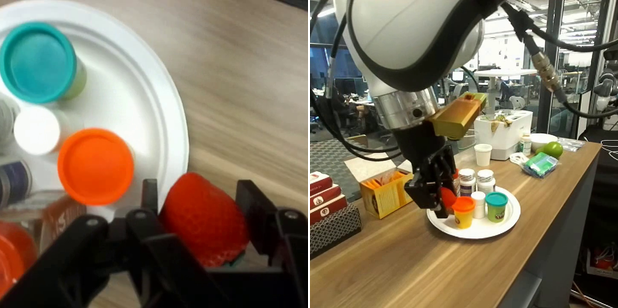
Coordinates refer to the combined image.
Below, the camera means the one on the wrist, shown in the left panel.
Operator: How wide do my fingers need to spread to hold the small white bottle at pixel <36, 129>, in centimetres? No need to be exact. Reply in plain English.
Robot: Measured across, the small white bottle at pixel <36, 129> comes to 4 centimetres.
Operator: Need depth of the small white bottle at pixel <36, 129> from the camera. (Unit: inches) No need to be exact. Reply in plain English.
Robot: Along the camera's viewing axis, the small white bottle at pixel <36, 129> is 8 inches out.
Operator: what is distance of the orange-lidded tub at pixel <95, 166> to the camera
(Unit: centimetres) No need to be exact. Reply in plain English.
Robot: Seen from the camera, the orange-lidded tub at pixel <95, 166> lies at a depth of 21 centimetres.
